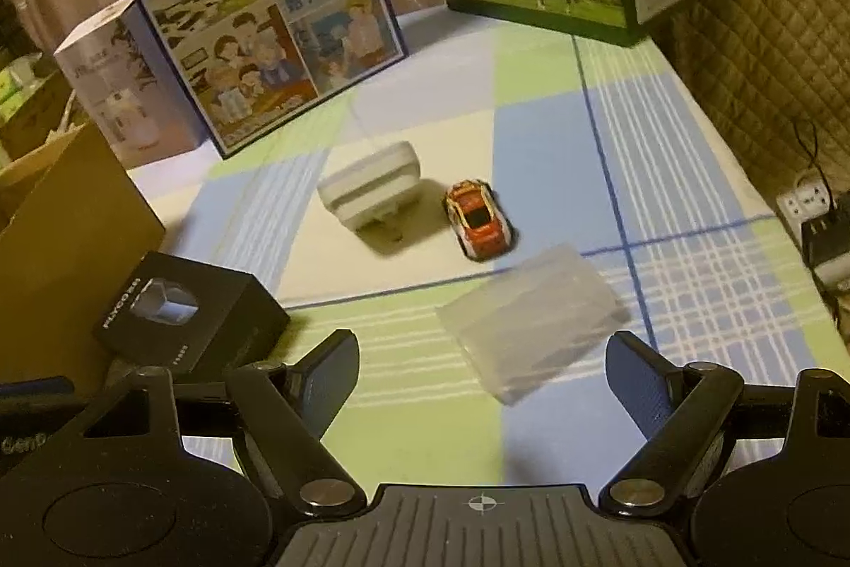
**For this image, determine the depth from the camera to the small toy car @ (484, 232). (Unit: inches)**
About 11.9 in

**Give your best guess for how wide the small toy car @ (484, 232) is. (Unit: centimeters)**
About 3.0 cm

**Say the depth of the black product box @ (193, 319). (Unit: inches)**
About 10.5 in

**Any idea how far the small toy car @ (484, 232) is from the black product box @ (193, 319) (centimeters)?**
About 17.7 cm

